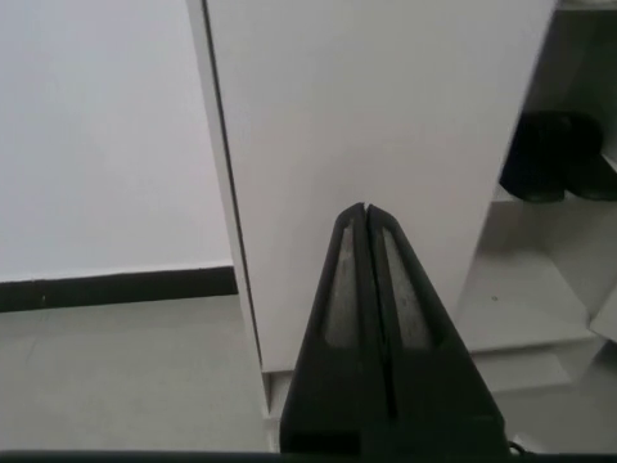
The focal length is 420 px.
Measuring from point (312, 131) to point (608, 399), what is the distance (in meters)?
0.653

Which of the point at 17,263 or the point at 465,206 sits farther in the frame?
the point at 17,263

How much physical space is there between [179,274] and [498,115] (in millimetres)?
578

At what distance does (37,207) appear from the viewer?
637mm

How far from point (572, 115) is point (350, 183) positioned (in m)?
0.374

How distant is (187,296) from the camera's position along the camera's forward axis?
0.759 meters

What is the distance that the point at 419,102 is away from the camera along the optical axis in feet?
0.992

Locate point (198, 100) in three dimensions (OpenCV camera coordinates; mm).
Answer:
(-142, -169, 554)

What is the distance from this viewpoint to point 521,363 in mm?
648

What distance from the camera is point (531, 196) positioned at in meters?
0.438

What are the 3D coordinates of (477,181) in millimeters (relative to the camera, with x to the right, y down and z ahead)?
(147, -43, 356)

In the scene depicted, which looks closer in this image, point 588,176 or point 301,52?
point 301,52

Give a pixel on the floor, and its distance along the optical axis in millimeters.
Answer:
(75, 373), 667 millimeters

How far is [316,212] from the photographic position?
0.354m

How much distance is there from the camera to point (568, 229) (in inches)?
23.79

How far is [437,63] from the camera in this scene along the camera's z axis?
0.286m

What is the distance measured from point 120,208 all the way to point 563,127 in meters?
0.631

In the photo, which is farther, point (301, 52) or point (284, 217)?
point (284, 217)
